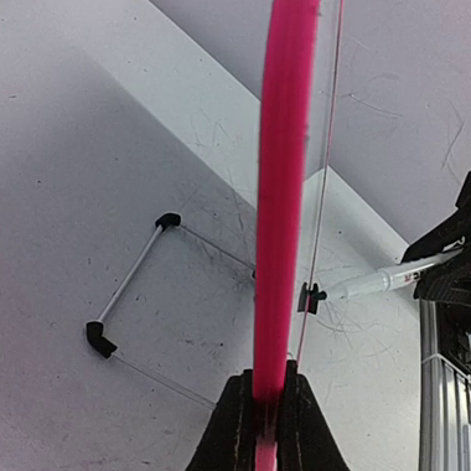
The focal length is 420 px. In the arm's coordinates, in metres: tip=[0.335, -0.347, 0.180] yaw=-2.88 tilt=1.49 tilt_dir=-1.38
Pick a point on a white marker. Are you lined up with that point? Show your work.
White marker: at (389, 278)
Spot straight below the gripper: below the picture
Offset right in the picture ~ 0.060 m
Offset up in the picture ~ 0.070 m
Picture right, in the arm's axes = (cos(yaw), sin(yaw)) = (cos(-2.88), sin(-2.88)) = (-0.966, -0.259)
Picture up, in the arm's axes = (-sin(yaw), cos(yaw)) = (0.259, -0.966)
Move = offset right * picture right + offset up * picture up = 0.060 * (-0.966, -0.259) + 0.070 * (0.259, -0.966) = (-0.040, -0.083) m
Goal = tip + move = (0.335, -0.347) + (-0.040, -0.083) = (0.295, -0.430) m
Distance to move = sqrt((-0.040)**2 + (-0.083)**2) = 0.092 m
Lined up (within 0.02 m)? 0.092 >= 0.02, so no
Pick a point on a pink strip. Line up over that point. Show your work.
Pink strip: at (296, 3)
Spot straight below the gripper: below the picture
Offset right in the picture ~ -0.049 m
Offset up in the picture ~ 0.003 m
Picture right, in the arm's axes = (cos(yaw), sin(yaw)) = (cos(-2.88), sin(-2.88)) = (-0.966, -0.259)
Picture up, in the arm's axes = (-sin(yaw), cos(yaw)) = (0.259, -0.966)
Move = offset right * picture right + offset up * picture up = -0.049 * (-0.966, -0.259) + 0.003 * (0.259, -0.966) = (0.048, 0.010) m
Goal = tip + move = (0.335, -0.347) + (0.048, 0.010) = (0.383, -0.337) m
Distance to move = sqrt(0.048**2 + 0.010**2) = 0.049 m
Lined up already (within 0.02 m)? 0.049 >= 0.02, so no
